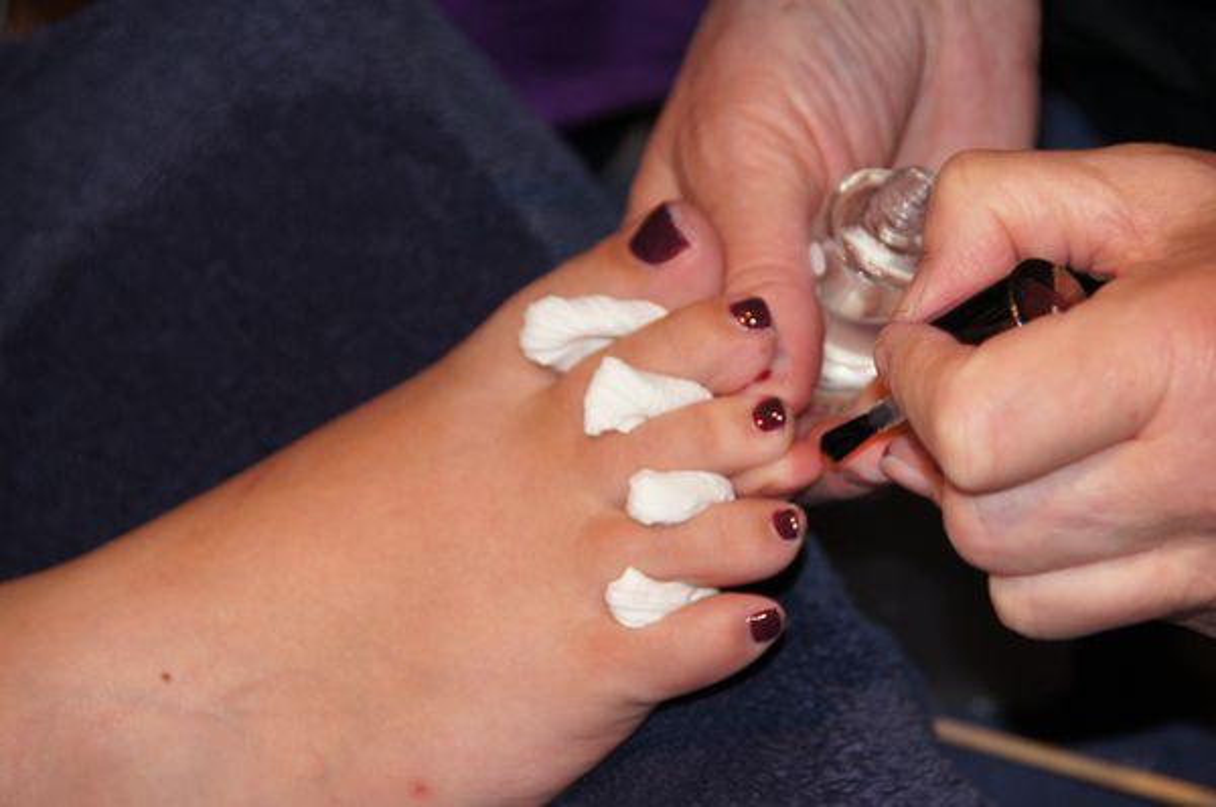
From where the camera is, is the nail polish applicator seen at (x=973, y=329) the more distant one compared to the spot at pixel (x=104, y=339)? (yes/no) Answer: no
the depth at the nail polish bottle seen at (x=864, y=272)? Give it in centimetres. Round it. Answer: It's 42cm away.
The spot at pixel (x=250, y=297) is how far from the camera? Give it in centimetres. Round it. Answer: 46cm or so.
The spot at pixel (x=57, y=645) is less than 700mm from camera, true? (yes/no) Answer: yes
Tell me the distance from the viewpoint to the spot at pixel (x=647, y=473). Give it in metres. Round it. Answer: Around 0.43m.
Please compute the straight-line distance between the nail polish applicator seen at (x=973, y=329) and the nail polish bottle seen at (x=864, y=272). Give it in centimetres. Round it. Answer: Looks like 7cm.
